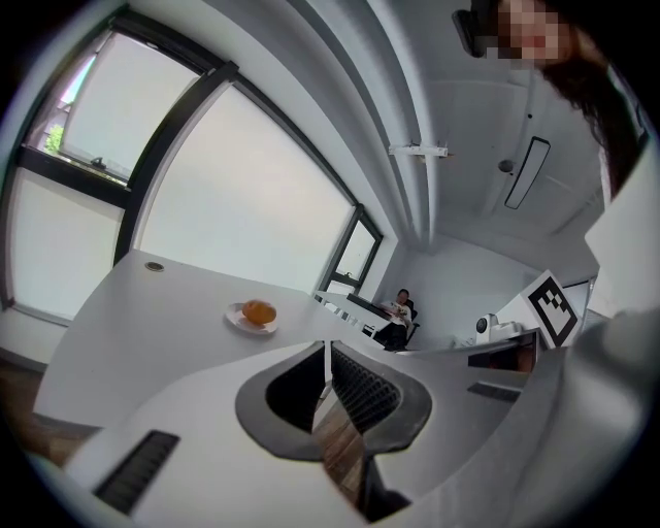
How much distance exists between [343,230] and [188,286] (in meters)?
1.493

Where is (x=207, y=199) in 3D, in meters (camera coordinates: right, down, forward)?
(-0.686, -0.370, 0.712)

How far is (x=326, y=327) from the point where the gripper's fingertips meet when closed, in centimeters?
51.1

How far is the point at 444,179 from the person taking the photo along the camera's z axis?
213.3cm

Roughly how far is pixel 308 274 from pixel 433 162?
1432 millimetres

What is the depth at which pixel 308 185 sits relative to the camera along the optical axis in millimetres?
1179

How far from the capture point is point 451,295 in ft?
7.700

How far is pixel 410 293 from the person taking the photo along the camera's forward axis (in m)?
2.721

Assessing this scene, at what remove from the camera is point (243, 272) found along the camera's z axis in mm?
1037

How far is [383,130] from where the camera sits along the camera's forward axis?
877mm

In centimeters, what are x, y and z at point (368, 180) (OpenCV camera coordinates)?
(32.7, -70.0, 118.6)

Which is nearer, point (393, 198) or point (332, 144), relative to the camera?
point (332, 144)

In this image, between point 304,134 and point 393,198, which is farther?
point 393,198

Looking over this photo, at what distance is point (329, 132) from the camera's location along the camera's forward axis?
2.656 feet

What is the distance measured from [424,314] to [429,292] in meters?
0.408

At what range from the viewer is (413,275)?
2.767 m

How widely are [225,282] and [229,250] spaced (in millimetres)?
477

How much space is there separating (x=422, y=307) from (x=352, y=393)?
3088mm

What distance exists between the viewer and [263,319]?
0.376 m

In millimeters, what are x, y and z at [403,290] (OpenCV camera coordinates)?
(1227, 421, 2412)

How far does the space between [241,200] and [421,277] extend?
2984 millimetres

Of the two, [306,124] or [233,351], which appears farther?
[306,124]

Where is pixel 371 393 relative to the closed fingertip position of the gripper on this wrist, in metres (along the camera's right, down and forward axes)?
(0.013, 0.011, -0.046)

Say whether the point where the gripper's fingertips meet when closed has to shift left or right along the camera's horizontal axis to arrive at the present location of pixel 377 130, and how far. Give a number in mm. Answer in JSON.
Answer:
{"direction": "right", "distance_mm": 334}

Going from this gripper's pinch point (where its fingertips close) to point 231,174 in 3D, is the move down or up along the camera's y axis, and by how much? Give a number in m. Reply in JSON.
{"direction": "up", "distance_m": 0.585}

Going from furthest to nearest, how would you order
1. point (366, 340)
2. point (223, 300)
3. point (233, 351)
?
point (366, 340) > point (223, 300) > point (233, 351)

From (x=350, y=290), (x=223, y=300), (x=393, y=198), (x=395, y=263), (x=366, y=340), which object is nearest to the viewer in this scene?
(x=223, y=300)
